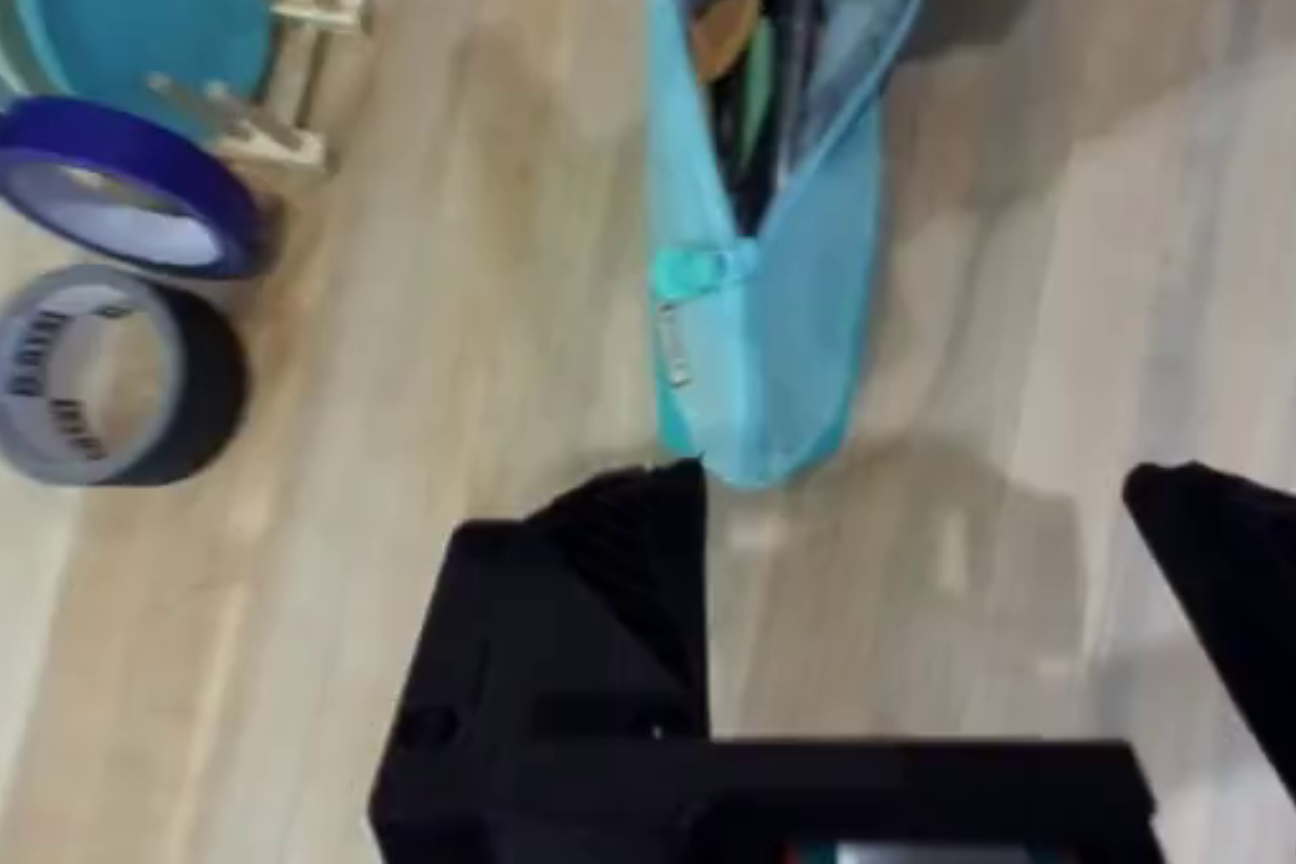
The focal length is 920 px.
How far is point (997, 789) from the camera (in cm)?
9.9
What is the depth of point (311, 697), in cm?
41.2
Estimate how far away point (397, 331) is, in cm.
42.4
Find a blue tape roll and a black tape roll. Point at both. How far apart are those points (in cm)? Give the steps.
Blue tape roll: pixel (166, 186), depth ~ 35.4 cm
Black tape roll: pixel (31, 372), depth ~ 40.7 cm
Gap across the image ~ 11.4 cm
Depth gap = 40.7 - 35.4 = 5.3 cm
Distance = sqrt(gap across the image**2 + depth gap**2) = sqrt(11.4**2 + 5.3**2) = 12.6 cm
